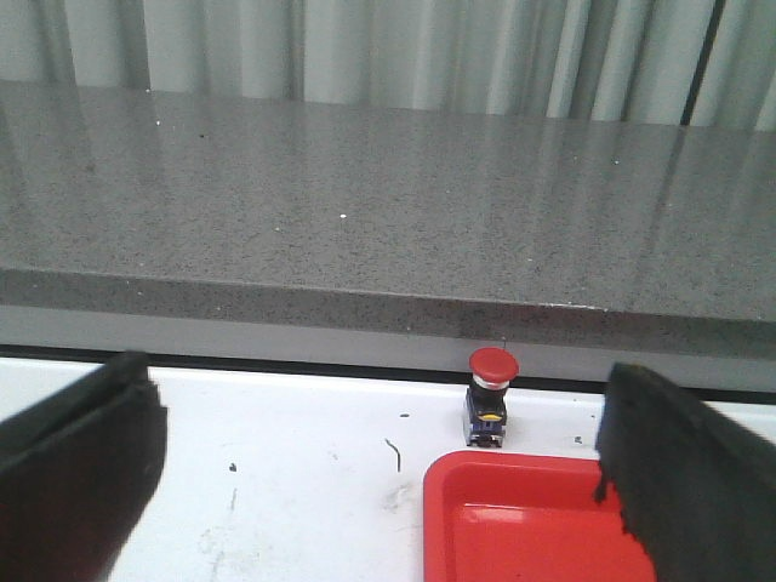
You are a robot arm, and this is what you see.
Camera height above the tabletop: 360 mm.
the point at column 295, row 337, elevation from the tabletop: 38 mm.
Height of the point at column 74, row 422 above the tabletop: 307 mm.
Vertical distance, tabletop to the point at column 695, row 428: 309 mm.
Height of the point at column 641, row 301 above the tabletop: 97 mm.
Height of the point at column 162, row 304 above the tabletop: 68 mm.
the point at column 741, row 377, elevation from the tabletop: 29 mm.
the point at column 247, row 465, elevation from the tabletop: 0 mm.
